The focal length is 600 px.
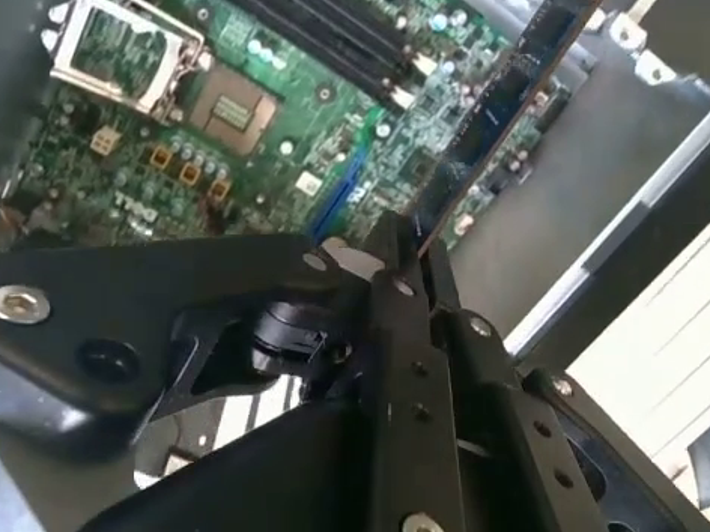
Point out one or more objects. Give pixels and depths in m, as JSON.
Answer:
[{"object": "motherboard", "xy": [283, 152], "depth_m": 0.347}]

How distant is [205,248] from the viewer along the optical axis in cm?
10.1

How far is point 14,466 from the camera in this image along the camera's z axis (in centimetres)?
6.6

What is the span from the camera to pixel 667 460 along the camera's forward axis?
0.51 metres

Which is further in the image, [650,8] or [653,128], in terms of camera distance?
[653,128]

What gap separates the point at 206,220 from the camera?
0.37 m

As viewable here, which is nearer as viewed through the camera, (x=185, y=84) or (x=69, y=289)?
(x=69, y=289)

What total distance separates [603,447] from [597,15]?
0.14 meters

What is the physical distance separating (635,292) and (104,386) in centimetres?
19.7

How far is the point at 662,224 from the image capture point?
20.3cm

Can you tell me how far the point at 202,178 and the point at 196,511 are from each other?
12.38 inches

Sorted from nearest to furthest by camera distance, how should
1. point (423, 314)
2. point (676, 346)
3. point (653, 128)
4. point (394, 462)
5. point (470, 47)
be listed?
point (394, 462)
point (423, 314)
point (653, 128)
point (470, 47)
point (676, 346)

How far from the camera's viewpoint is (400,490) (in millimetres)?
66

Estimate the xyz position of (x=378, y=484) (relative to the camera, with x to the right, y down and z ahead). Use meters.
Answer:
(0.003, 0.024, 0.066)

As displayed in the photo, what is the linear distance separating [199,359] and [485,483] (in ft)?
0.15

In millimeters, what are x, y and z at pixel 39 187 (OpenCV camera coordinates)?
(-187, -47, 361)

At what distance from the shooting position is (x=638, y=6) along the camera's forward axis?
7.35 inches

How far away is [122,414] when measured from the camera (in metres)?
0.07
